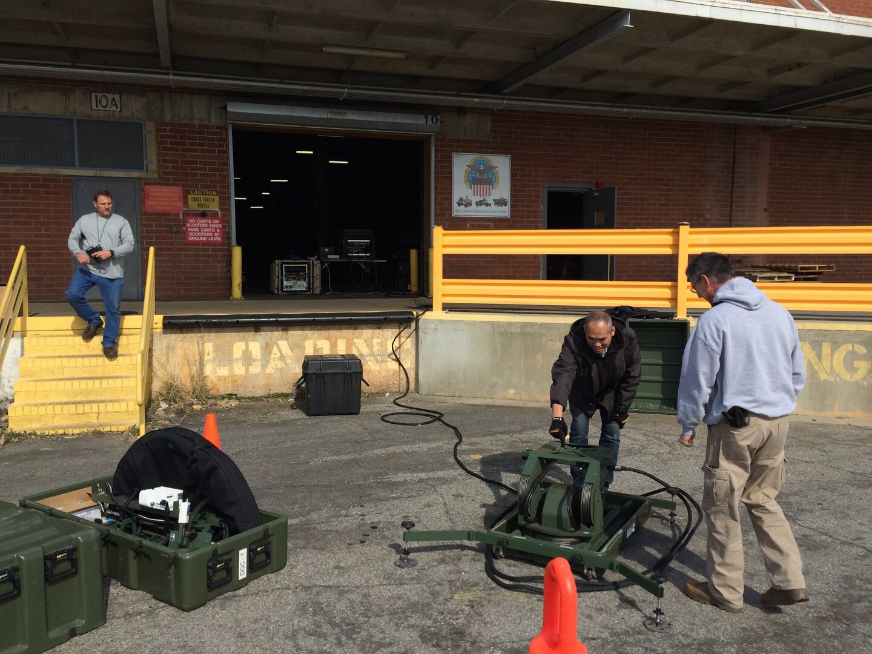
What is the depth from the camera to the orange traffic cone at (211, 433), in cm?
623.8
